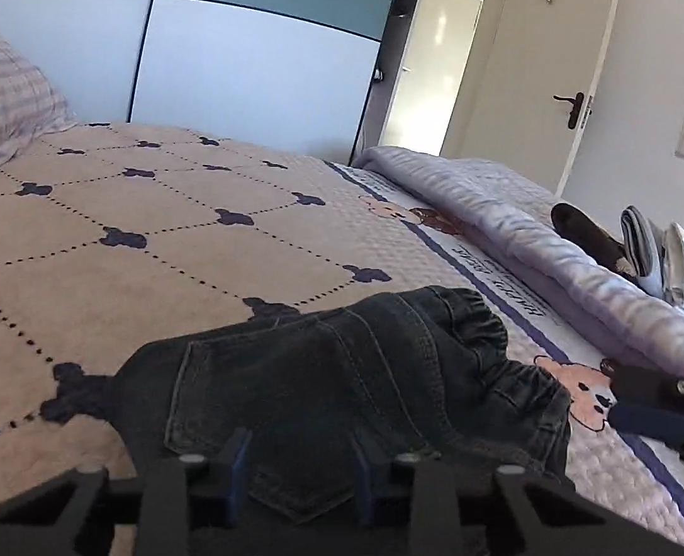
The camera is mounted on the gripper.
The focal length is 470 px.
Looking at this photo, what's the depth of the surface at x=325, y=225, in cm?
76.9 centimeters
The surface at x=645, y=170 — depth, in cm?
170.1 centimeters
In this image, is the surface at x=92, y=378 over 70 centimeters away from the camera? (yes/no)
No
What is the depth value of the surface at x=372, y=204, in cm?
95.2 centimeters
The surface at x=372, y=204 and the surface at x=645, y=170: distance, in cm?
150.9 centimeters
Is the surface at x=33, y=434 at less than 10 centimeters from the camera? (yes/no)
No
